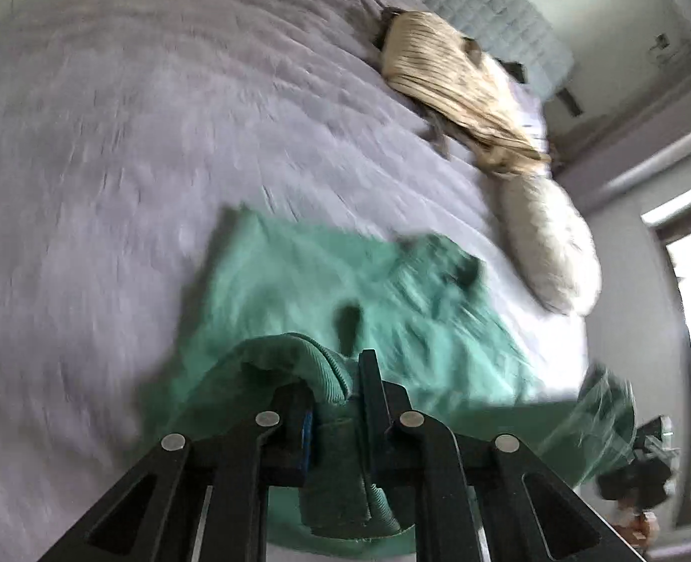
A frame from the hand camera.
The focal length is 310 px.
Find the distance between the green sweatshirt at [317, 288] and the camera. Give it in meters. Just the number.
0.302
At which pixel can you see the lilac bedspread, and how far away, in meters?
[113, 178], 0.214 m
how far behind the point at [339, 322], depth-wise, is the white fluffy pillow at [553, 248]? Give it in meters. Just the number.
0.213
